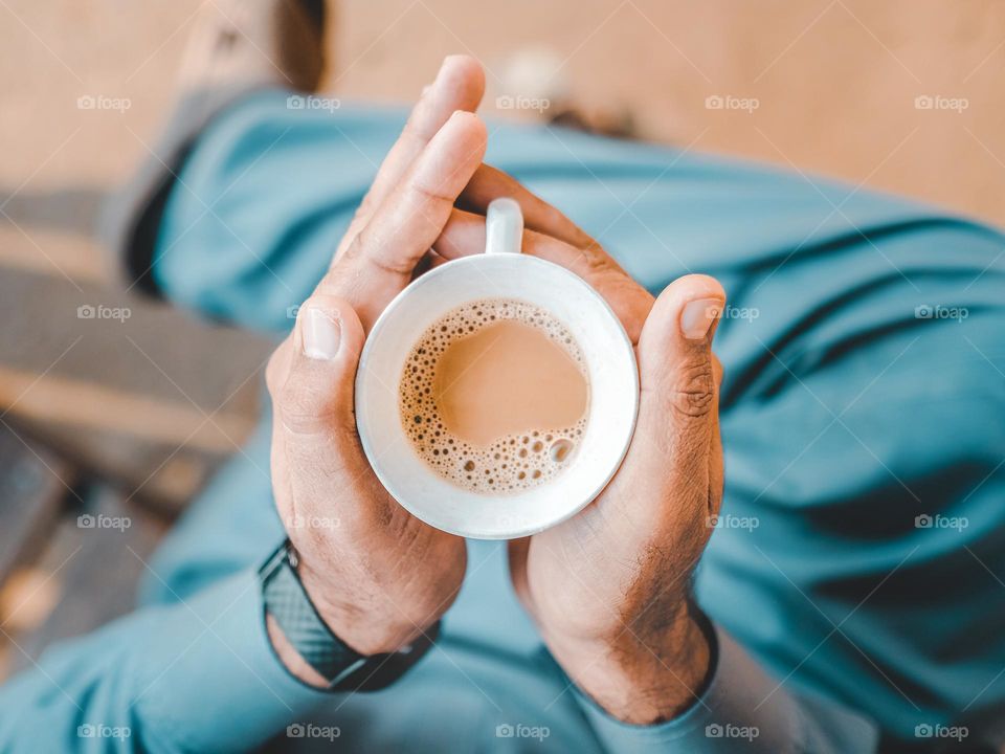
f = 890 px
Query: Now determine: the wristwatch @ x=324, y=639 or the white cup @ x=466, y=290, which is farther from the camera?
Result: the wristwatch
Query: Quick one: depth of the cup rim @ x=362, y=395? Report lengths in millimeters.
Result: 242 mm
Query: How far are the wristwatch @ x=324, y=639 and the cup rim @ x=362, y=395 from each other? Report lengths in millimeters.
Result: 104 mm
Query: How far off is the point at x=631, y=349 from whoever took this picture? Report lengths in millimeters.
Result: 238 mm
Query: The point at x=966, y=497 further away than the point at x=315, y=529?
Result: yep
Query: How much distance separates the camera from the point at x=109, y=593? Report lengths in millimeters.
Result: 418 mm
